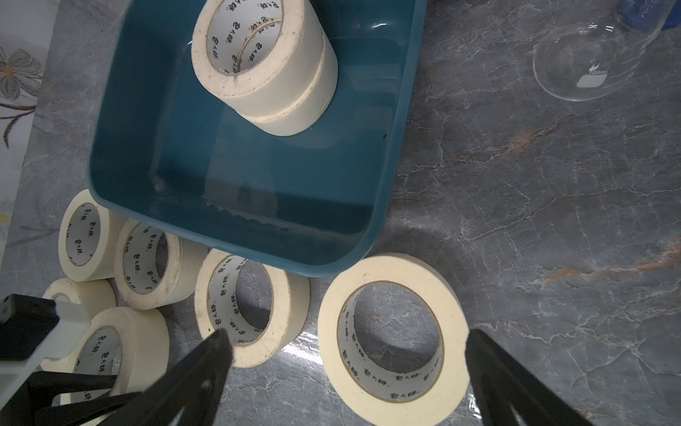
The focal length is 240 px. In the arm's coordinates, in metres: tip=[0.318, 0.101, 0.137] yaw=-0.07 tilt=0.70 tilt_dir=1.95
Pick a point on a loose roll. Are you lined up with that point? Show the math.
Loose roll: pixel (390, 269)
Where the gripper would land, going straight down: (395, 290)
Gap right in the image ≈ 0.003 m
Gap up in the image ≈ 0.020 m
Image right, in the arm's axes = (cos(yaw), sin(yaw)) = (cos(-0.07), sin(-0.07)) = (0.998, -0.070)
Image up, in the arm's axes = (-sin(yaw), cos(yaw)) = (0.070, 0.998)
Move = gap right × image right + gap up × image up = 0.003 × (0.998, -0.070) + 0.020 × (0.070, 0.998) = (0.004, 0.020) m
New position = tip + move = (0.318, 0.101) + (0.004, 0.020) = (0.322, 0.121) m
Distance to move = √(0.004² + 0.020²) = 0.02040 m
Lined up (within 0.02 m)? 0.02040 ≥ 0.02, so no
